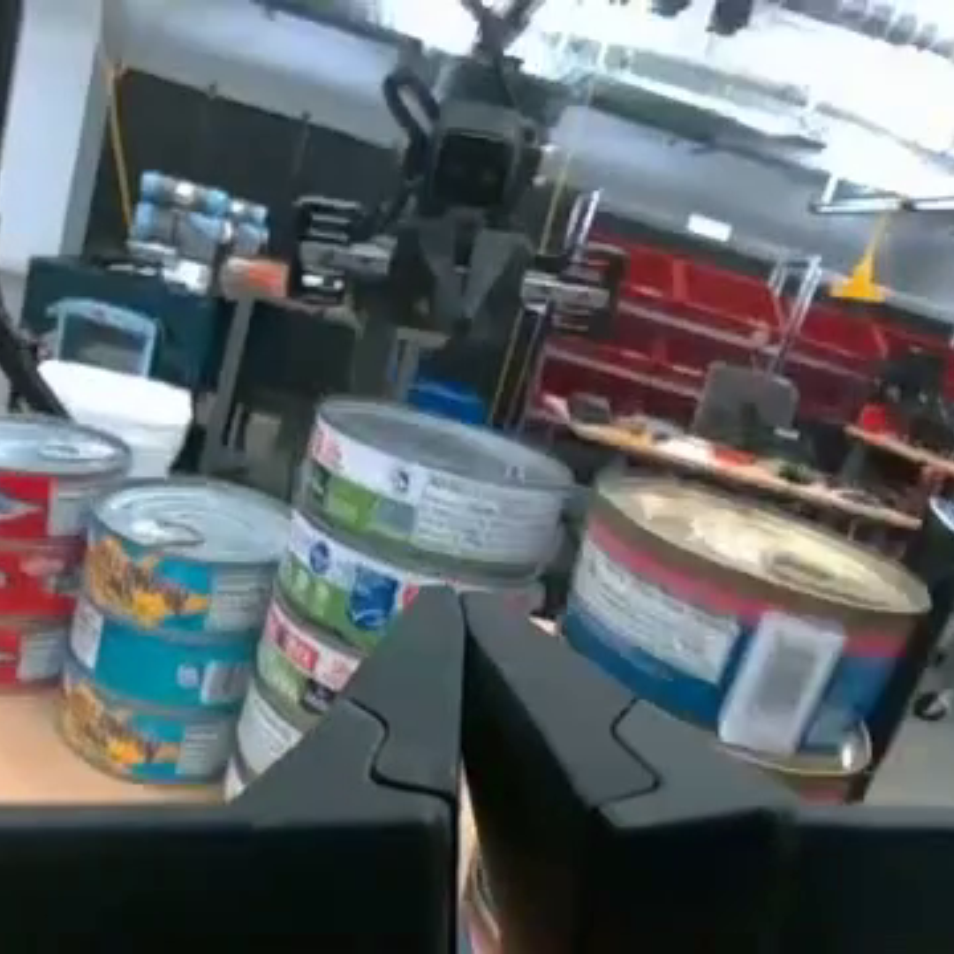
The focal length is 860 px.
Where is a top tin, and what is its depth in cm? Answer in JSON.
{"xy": [727, 533], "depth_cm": 22.0}
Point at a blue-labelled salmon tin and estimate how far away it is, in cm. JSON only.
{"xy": [173, 671], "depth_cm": 30.5}
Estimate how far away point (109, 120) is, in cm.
438.2
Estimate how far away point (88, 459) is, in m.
0.361
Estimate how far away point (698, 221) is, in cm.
413.8
